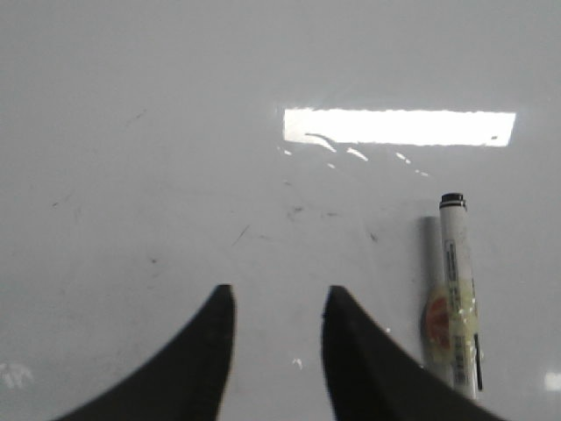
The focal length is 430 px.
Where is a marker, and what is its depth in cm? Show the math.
Position in the image: (462, 322)
Edges: (448, 297), (474, 295)
Size in pixels = √((474 − 448)² + (297 − 295)²) = 26 px
Actual size ≈ 1.4 cm
Depth = focal length × actual size ÷ size in pixels = 430 × 1.4 ÷ 26 = 23.2 cm
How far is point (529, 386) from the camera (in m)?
0.26
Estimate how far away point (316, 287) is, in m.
0.26
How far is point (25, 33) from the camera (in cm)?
28.5
